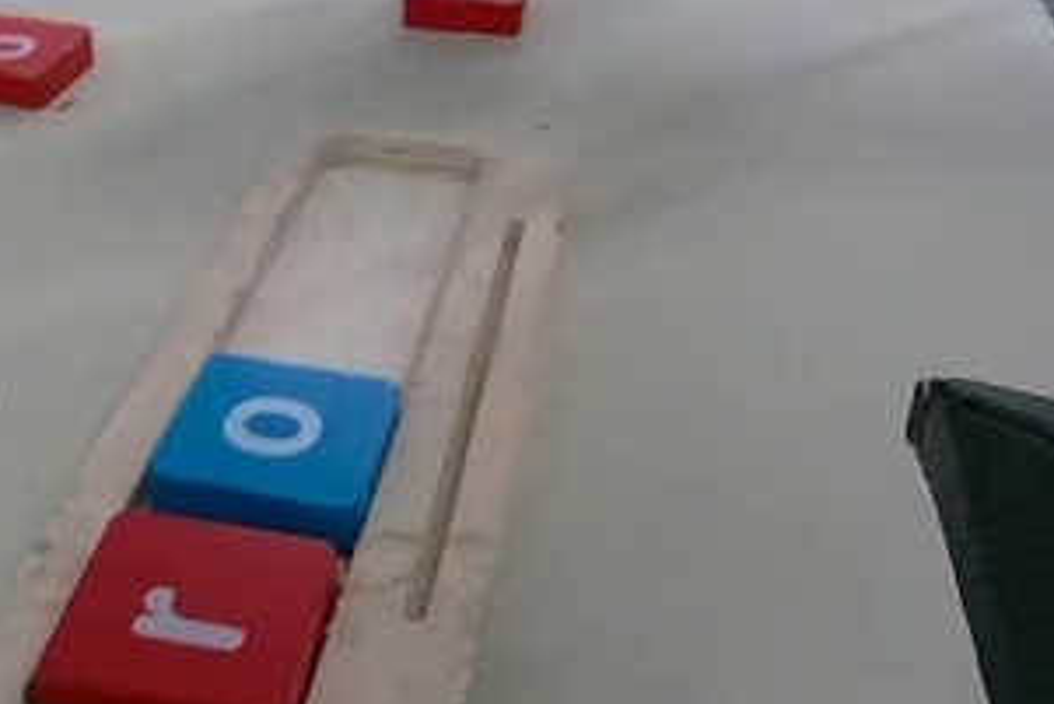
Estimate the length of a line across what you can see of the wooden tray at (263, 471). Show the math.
Real size ≈ 5.9 cm
Opposite edges: (103, 436), (503, 525)
Size in pixels = √((503 − 103)² + (525 − 436)²) = 410 px
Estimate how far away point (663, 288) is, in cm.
25.5
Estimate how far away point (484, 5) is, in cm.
34.4
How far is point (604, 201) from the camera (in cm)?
28.2
